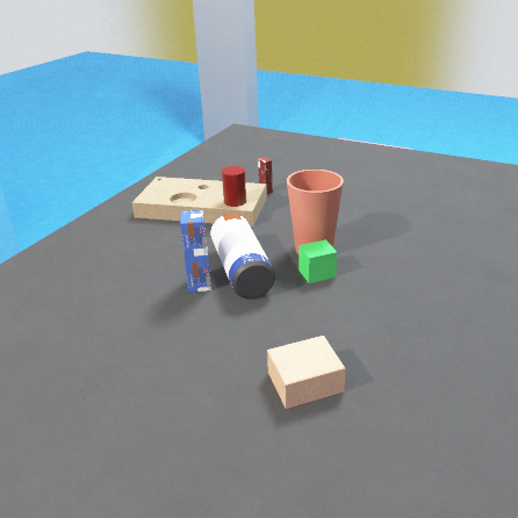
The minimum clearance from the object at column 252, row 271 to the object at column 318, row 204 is 5.2 cm.
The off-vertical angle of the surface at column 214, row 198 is 90 deg.
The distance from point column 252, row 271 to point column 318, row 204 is 12.4 cm.
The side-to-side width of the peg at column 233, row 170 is 3.4 cm.
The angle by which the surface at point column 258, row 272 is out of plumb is 0 deg.
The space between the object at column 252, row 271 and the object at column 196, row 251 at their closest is 1.5 cm.
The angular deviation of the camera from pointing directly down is 58 deg.
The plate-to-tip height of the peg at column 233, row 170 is 5.1 cm.
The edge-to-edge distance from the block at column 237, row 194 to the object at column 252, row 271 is 5.2 cm.
